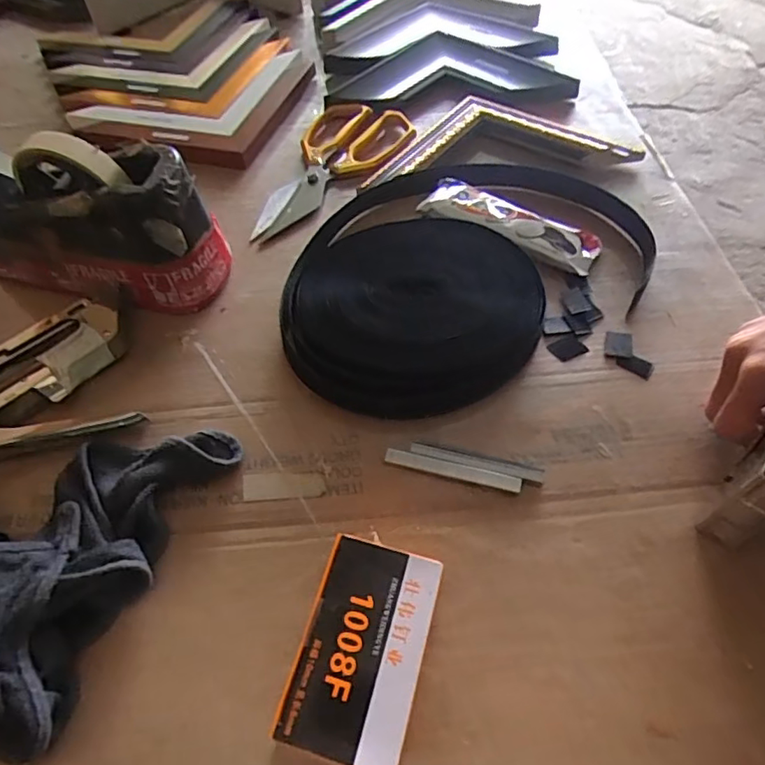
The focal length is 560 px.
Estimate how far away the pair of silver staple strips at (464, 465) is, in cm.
36.6
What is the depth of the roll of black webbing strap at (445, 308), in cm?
46.7
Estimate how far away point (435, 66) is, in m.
0.643
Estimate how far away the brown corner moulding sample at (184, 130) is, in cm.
64.1
